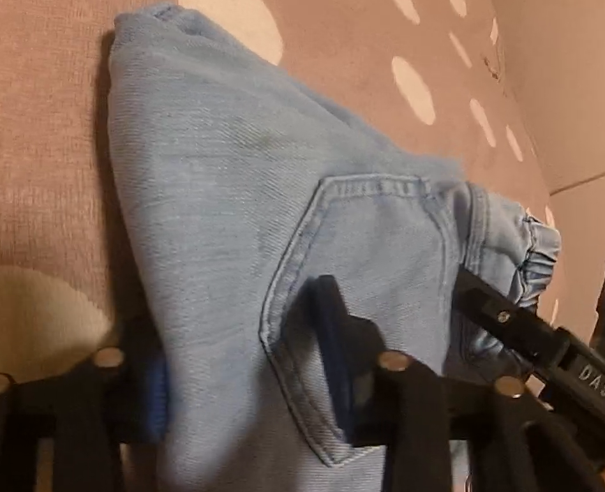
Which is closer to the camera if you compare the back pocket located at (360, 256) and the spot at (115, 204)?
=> the spot at (115, 204)
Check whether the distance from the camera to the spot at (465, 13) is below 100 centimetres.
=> yes
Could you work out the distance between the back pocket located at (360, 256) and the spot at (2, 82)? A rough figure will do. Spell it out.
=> thirteen centimetres
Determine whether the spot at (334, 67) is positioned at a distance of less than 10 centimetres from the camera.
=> no
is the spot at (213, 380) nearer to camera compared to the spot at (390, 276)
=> yes
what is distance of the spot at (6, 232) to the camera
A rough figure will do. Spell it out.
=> eight centimetres
